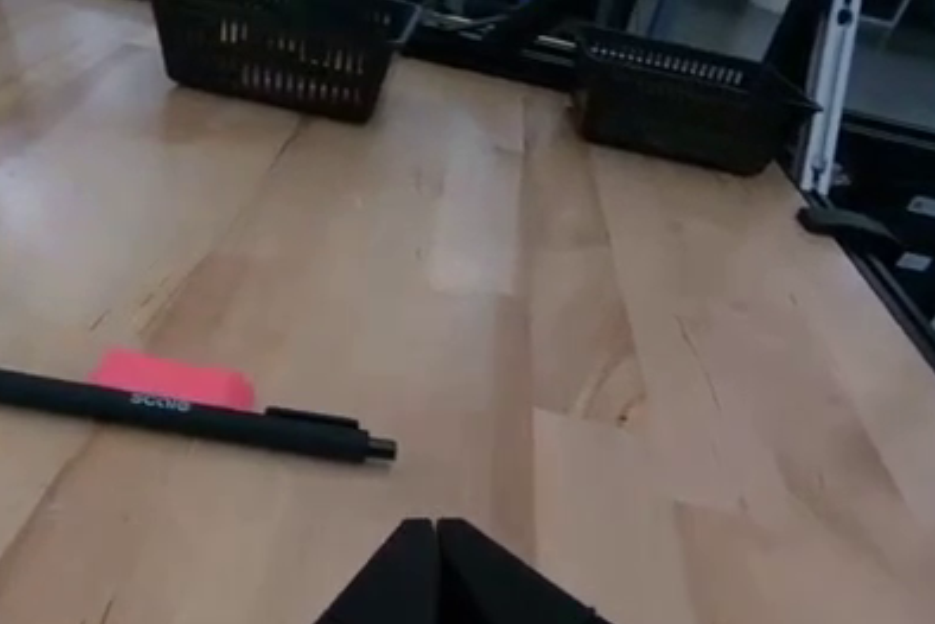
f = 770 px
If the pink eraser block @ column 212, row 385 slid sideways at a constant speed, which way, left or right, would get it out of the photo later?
right

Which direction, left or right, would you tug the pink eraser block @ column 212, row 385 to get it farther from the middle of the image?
left

